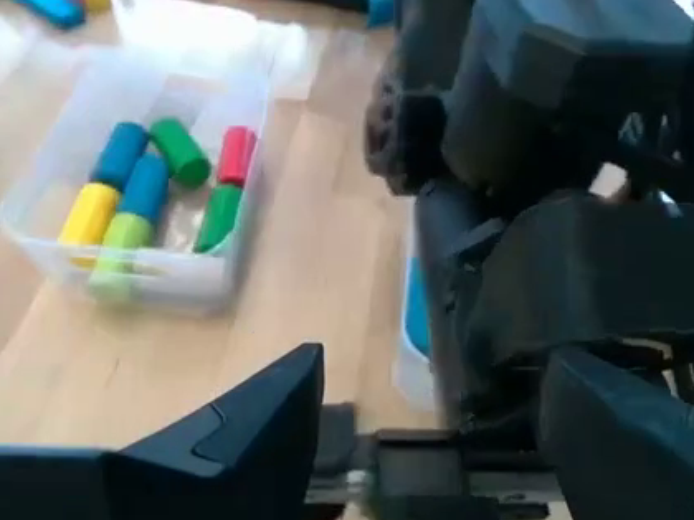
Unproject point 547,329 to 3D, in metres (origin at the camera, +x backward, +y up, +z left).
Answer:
(-0.130, -0.017, -0.049)

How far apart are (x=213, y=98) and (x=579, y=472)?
0.51 metres

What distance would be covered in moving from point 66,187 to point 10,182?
0.04 metres

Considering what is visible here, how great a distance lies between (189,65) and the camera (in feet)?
1.81

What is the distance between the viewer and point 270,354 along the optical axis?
369 mm

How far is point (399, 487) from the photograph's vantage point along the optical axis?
0.478 ft

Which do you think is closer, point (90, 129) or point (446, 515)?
point (446, 515)

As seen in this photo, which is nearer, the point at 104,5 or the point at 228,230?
the point at 228,230

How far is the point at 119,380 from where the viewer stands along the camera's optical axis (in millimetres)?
347

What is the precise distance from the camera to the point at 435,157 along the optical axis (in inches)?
8.46

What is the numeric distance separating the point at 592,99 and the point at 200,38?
0.53 m

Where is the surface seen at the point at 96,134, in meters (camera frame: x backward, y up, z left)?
(-0.479, 0.111, 0.222)

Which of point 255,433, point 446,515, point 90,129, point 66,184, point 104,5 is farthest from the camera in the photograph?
point 104,5

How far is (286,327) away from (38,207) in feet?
0.73

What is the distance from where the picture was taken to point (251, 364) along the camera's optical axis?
36.3 cm

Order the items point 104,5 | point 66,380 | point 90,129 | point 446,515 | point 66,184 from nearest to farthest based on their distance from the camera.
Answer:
1. point 446,515
2. point 66,380
3. point 66,184
4. point 90,129
5. point 104,5

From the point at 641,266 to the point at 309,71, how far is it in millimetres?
495

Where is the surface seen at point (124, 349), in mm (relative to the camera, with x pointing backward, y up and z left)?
(-361, -60, 149)

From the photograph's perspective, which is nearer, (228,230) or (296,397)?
(296,397)

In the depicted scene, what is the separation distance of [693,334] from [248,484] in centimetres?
10.9

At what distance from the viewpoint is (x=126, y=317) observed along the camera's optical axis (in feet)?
1.23

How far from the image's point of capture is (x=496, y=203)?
184 millimetres

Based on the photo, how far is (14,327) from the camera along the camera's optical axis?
36.2 cm
